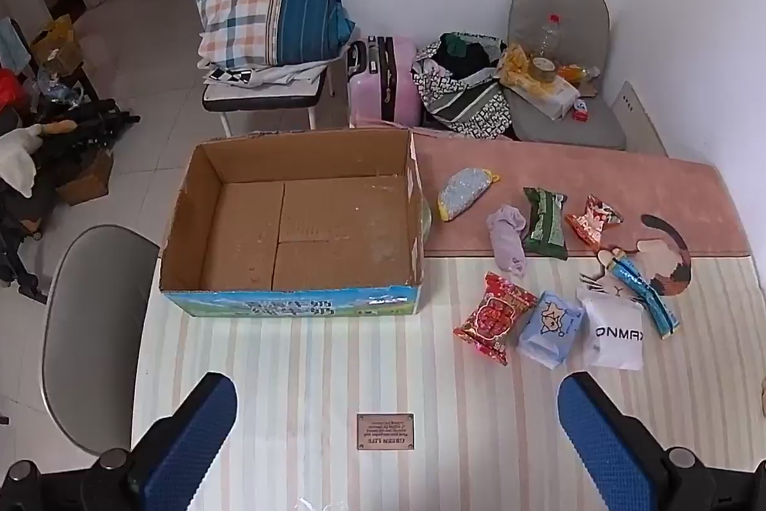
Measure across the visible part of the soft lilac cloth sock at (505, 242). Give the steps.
Real size ≈ 10.1 cm
Opposite edges: (505, 271), (506, 205)
Size in the image = √((506 - 505)² + (271 - 205)²) = 66 px
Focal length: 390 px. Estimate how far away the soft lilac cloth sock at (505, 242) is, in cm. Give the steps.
Depth = focal length × real size / size in the image = 390 × 10.1 / 66 = 59.7 cm
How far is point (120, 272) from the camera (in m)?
0.540
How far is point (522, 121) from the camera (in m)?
1.156
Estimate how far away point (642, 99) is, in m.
1.030
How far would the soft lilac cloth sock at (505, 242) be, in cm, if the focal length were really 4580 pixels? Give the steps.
Depth = focal length × real size / size in the image = 4580 × 10.1 / 66 = 700.9 cm
